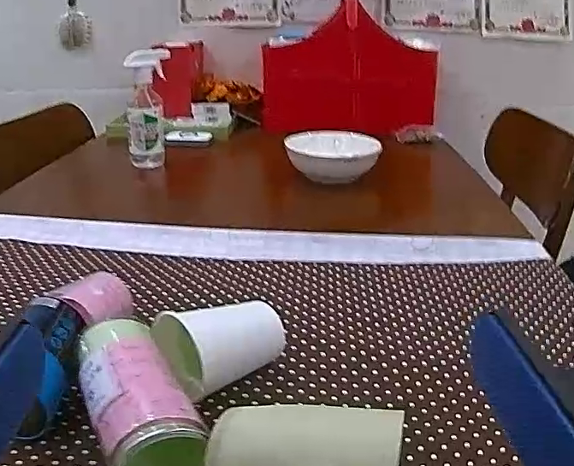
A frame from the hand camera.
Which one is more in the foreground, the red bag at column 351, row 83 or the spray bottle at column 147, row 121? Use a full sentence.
In the comparison between the red bag at column 351, row 83 and the spray bottle at column 147, row 121, the closer to the camera is the spray bottle.
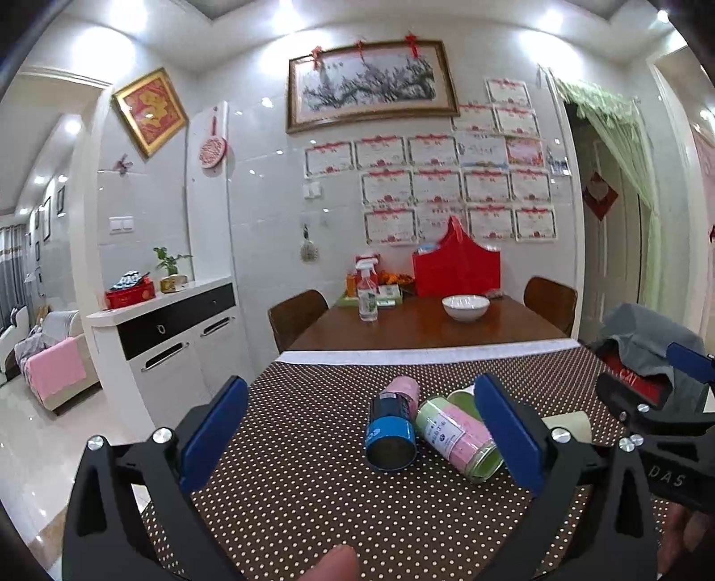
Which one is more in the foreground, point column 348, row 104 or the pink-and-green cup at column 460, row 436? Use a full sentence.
In the comparison between point column 348, row 104 and the pink-and-green cup at column 460, row 436, the closer to the camera is the pink-and-green cup at column 460, row 436.
